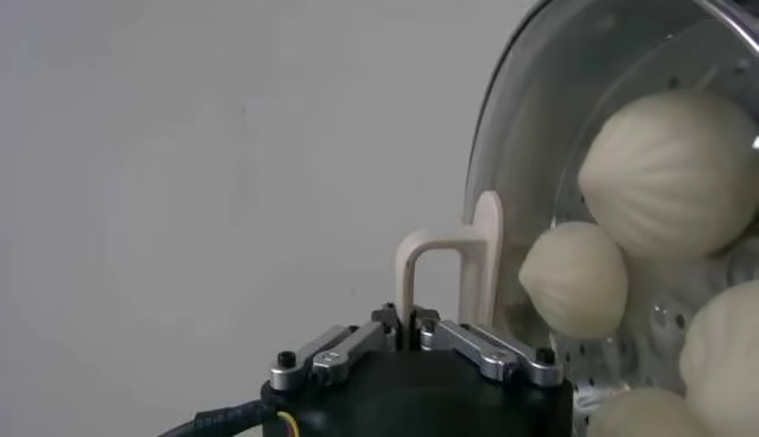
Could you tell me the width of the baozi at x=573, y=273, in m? 0.060 m
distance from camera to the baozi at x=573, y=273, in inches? 9.3 in
